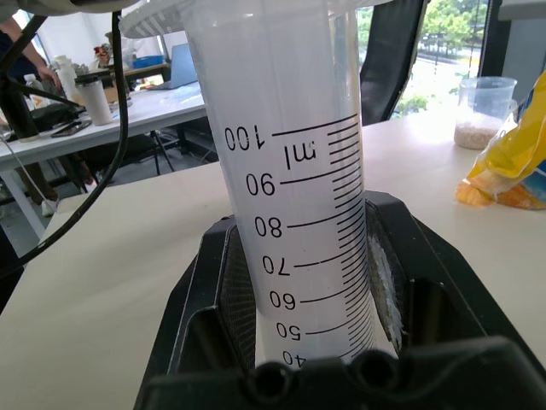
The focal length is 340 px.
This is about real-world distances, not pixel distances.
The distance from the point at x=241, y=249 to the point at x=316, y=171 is 29mm.
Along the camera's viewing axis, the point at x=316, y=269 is 76mm out.
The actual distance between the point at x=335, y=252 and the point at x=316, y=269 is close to 6mm.
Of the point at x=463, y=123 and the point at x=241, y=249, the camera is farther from the point at x=463, y=123.
